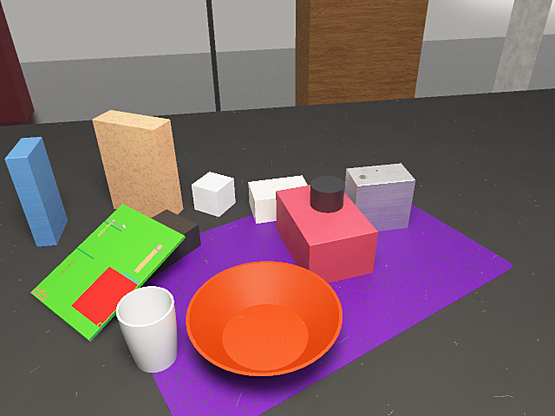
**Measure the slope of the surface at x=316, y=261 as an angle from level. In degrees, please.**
~90 deg

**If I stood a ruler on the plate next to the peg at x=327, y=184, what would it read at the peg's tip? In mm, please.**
~25 mm

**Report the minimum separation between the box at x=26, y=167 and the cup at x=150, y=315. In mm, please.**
~202 mm

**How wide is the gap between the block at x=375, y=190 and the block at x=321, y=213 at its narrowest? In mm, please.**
~10 mm

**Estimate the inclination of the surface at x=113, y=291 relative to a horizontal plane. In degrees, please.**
~20 deg

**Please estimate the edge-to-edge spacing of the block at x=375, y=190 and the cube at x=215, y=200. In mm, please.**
~144 mm

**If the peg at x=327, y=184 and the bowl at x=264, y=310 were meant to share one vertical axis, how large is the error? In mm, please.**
~159 mm

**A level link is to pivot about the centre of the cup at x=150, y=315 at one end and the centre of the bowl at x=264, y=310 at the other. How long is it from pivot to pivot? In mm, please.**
~98 mm

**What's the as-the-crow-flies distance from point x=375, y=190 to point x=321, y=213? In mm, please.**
~77 mm

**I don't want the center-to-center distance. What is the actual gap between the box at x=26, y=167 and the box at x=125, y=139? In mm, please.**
~58 mm

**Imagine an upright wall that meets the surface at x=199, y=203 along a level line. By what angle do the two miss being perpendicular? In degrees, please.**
~90 deg

